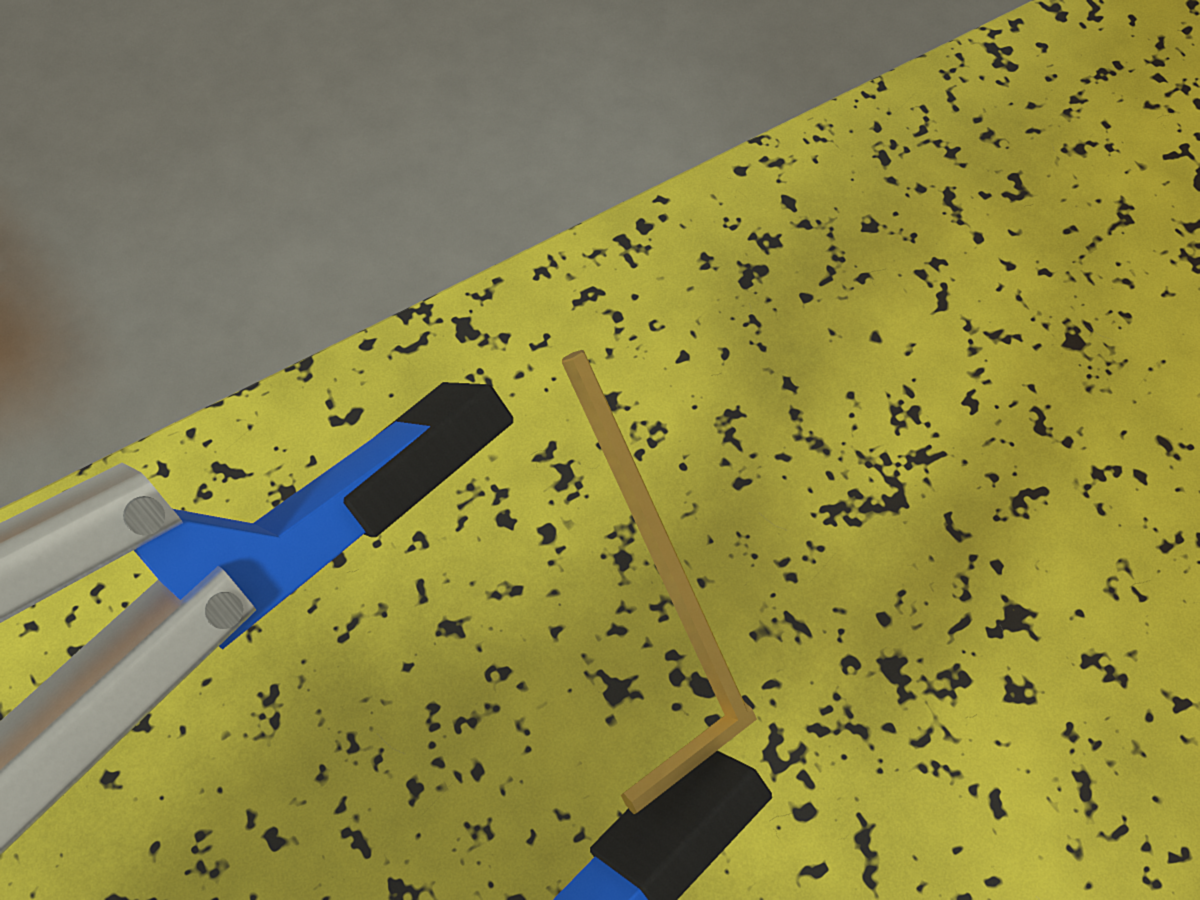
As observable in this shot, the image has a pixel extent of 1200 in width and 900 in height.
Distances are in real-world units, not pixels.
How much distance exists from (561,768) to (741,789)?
241mm

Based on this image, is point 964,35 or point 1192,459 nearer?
point 1192,459

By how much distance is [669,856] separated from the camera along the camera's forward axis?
190 mm

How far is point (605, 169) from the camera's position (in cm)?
156.7

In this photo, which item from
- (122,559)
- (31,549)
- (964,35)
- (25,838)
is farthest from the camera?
(964,35)

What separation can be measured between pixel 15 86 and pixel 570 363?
1.679 m

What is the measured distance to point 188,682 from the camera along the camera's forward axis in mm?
439

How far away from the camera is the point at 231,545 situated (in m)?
0.157

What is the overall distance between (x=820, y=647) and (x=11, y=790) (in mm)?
336

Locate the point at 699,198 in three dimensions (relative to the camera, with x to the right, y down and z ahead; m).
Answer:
(0.042, -0.106, 0.532)

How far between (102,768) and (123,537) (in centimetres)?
31.3

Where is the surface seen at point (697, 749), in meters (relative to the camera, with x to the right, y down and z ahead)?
(0.015, 0.047, 0.199)

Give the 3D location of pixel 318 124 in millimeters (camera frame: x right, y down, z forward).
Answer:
(-356, -411, 1595)

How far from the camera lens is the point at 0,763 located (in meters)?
0.146

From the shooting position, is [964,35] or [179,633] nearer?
[179,633]

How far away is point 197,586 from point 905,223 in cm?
42.7

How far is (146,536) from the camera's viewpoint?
15.0 cm

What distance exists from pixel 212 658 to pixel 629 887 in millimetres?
288

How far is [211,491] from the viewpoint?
1.545ft

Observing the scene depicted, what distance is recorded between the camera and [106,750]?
149 millimetres

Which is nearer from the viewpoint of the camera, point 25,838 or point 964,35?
point 25,838

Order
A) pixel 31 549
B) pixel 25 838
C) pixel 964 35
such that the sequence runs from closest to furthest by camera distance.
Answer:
pixel 31 549, pixel 25 838, pixel 964 35

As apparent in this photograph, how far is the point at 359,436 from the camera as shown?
482 mm
